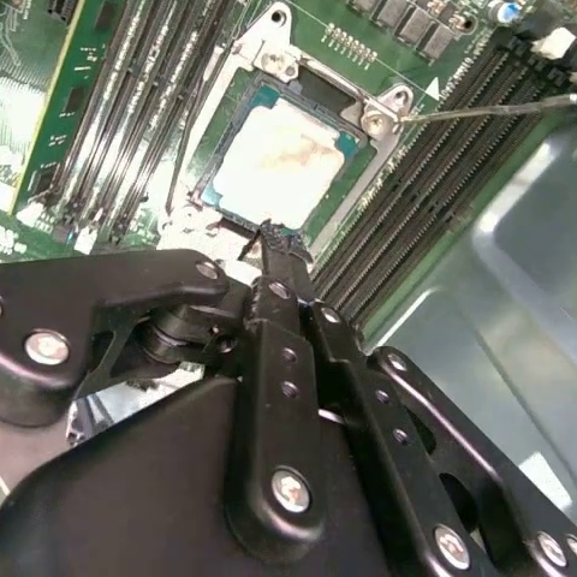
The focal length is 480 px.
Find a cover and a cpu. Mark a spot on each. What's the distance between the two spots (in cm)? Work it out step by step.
Cover: at (260, 67), depth: about 17.3 cm
Cpu: at (278, 161), depth: about 18.9 cm
Gap in the image plane: about 3.1 cm
Depth gap = 18.9 - 17.3 = 1.6 cm
Total distance = sqrt(gap in the image plane^2 + depth gap^2) = sqrt(3.1^2 + 1.6^2) = 3.5 cm
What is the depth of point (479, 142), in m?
0.193
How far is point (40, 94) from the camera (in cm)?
18.2
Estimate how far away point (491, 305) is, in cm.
18.8
